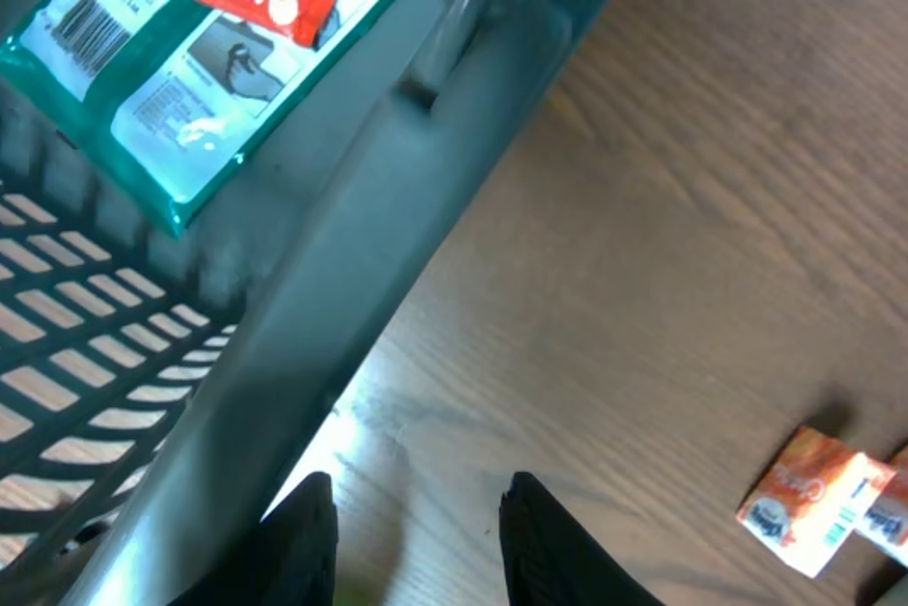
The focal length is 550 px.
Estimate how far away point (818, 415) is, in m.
0.351
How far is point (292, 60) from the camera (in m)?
0.296
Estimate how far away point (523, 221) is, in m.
0.343
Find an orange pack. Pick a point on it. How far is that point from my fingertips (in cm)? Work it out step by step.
Where the fingertips would meet: pixel (407, 501), depth ≈ 9.5 cm
Orange pack: pixel (822, 484), depth ≈ 30.9 cm
Forward = object depth − fingertip depth = 30.9 − 9.5 = 21.4 cm
Right of the fingertips ≈ 23.3 cm
Down from the fingertips ≈ 6.8 cm
Distance = √(forward² + right² + down²) = √(21.4² + 23.3² + 6.8²) = 32.4 cm
